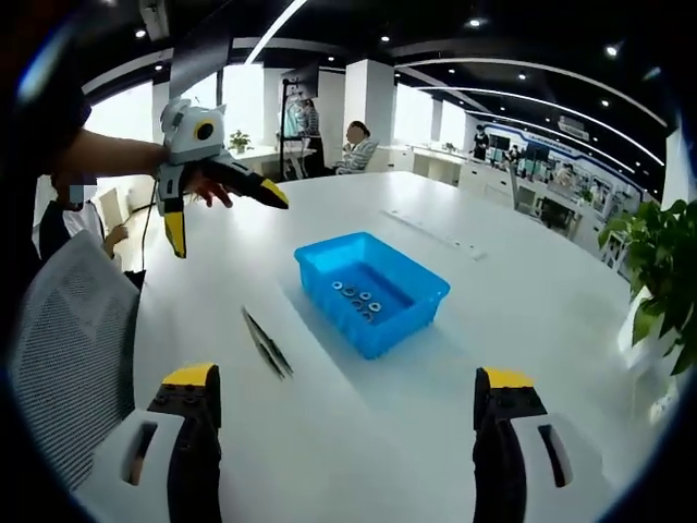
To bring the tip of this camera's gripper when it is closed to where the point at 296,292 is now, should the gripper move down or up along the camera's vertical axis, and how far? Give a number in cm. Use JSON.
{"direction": "up", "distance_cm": 2.6}

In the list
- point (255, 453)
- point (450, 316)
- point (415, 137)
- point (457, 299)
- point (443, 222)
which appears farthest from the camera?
point (415, 137)

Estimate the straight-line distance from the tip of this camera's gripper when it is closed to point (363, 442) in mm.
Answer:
84

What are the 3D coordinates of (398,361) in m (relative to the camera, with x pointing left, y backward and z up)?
(-0.049, -0.220, -0.098)

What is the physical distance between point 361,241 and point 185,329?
28.1cm

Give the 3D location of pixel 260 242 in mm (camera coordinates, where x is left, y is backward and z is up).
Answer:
(174, -423, 46)

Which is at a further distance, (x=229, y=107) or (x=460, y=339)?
(x=229, y=107)

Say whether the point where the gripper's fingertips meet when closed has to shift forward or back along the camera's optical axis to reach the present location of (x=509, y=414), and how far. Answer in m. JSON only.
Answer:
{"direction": "back", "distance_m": 0.069}

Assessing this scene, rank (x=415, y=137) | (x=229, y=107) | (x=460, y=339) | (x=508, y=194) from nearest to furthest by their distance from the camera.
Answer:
1. (x=460, y=339)
2. (x=508, y=194)
3. (x=229, y=107)
4. (x=415, y=137)

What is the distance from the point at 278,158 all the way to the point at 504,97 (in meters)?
5.766

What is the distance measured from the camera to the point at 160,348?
195 mm

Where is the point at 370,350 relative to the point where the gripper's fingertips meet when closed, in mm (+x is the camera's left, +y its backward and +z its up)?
(-15, -83, -18)

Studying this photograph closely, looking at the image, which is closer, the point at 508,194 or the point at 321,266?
the point at 321,266

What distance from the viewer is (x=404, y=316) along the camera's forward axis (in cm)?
20.5

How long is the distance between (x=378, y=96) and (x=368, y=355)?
4.753 m

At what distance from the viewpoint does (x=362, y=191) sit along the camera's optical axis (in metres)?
0.770

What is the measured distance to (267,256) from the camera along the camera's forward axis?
1.252ft

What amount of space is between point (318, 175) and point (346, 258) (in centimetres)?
240.2

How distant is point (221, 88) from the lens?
68.8cm

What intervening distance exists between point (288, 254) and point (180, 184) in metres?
0.225

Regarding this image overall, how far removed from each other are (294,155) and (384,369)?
234.5 centimetres

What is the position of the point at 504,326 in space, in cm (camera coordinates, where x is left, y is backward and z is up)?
(-21.2, -25.7, -8.3)

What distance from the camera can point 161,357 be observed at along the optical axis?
184mm

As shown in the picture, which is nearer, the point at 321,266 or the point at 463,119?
the point at 321,266

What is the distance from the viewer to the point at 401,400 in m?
0.181

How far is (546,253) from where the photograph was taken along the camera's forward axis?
0.466 meters

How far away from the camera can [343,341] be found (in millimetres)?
241
